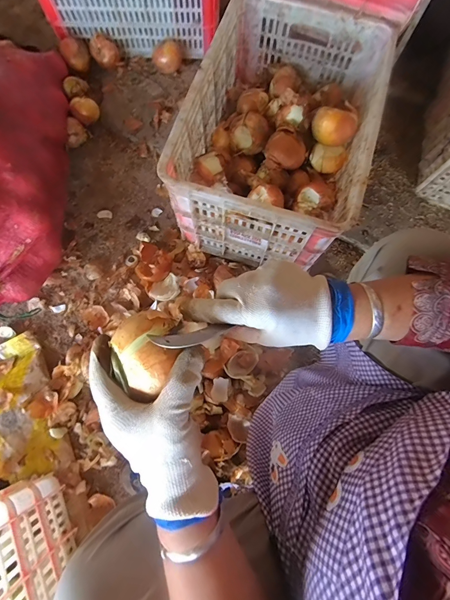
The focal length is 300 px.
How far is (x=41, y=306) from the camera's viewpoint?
773 mm

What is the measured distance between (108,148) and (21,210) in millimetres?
409

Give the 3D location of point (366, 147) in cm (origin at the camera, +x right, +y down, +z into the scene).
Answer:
(25.6, -27.8, 53.5)

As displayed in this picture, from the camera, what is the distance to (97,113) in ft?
2.905

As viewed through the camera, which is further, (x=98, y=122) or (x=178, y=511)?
(x=98, y=122)

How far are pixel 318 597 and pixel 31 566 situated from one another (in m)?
0.496

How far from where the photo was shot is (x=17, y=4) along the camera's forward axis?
3.418ft

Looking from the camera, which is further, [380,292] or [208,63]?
[208,63]

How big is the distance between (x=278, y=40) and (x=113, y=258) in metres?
0.681

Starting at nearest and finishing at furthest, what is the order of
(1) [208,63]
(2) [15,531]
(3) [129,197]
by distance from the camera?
(2) [15,531] < (1) [208,63] < (3) [129,197]

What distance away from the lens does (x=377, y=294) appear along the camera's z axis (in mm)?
305

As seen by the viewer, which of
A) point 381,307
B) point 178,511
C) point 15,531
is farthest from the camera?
point 15,531

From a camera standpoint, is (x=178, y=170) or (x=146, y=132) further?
(x=146, y=132)

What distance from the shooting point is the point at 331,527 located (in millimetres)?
260

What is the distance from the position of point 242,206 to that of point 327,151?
0.934ft

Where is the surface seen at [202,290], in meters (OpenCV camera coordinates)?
(-0.051, -0.024, 0.707)

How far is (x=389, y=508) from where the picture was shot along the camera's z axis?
0.222 m

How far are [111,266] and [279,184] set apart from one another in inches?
18.84

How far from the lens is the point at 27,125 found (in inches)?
27.62

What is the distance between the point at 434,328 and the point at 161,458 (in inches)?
10.93

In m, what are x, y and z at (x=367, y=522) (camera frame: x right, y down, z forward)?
(0.101, 0.157, 0.226)

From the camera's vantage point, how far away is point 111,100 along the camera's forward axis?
2.990 ft

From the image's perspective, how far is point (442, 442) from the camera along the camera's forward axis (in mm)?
246
